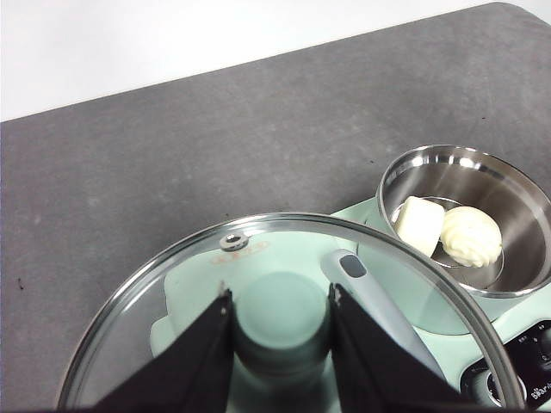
From the camera's point of view, is pixel x=106, y=258 or pixel x=217, y=134 farther away? Reply in plain English. Pixel x=217, y=134 is further.
From the camera's point of view, is pixel x=399, y=323 or pixel x=329, y=140 farther away? Reply in plain English. Pixel x=329, y=140 is further.
From the camera's point of view, is pixel x=188, y=243 or pixel x=205, y=39 farther away? Reply in plain English. Pixel x=205, y=39 is further.
For the log: distance between pixel x=106, y=258 and pixel x=205, y=39, in mm? Reply in plain English. About 371 mm.
What's the depth to pixel x=476, y=154, in mm? Reply in plain English. Roughly 376 mm.
What's the spatial distance between pixel x=329, y=140 and pixel x=217, y=134, in mm? Reply in plain English. Roughly 165 mm in a straight line.
